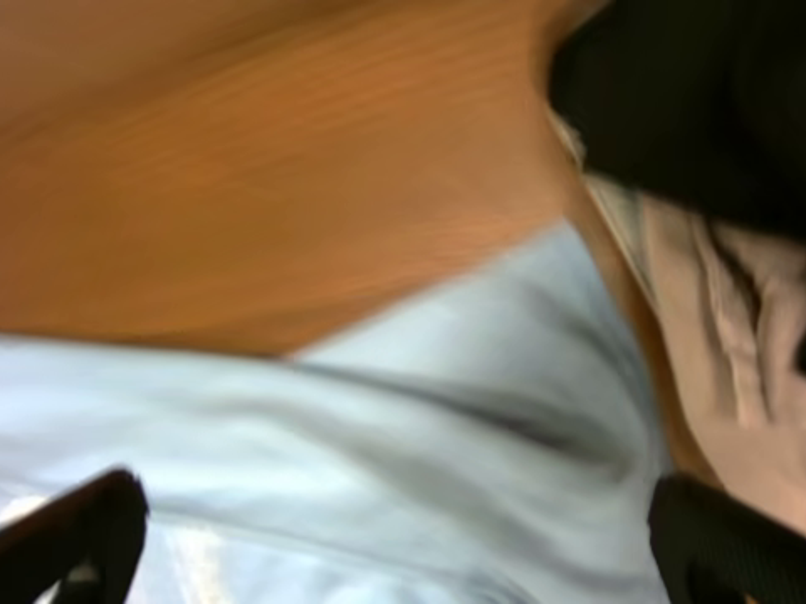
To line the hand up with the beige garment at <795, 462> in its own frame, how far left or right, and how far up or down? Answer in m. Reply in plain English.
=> To line the gripper up with the beige garment at <795, 462> in its own frame, it should move 0.147 meters to the right and 0.066 meters down.
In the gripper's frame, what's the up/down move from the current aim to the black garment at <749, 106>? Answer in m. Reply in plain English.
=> Looking through the wrist camera, the vertical separation between the gripper's forward line and the black garment at <749, 106> is 0.060 meters up.
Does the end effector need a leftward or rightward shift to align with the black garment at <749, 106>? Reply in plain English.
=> Relative to the gripper, the black garment at <749, 106> is on the right.
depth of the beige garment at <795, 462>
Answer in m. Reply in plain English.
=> The camera depth at the beige garment at <795, 462> is 0.200 meters.
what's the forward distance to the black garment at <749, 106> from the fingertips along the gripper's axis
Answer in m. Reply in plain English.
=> The axial distance from the jaws to the black garment at <749, 106> is 0.067 meters.
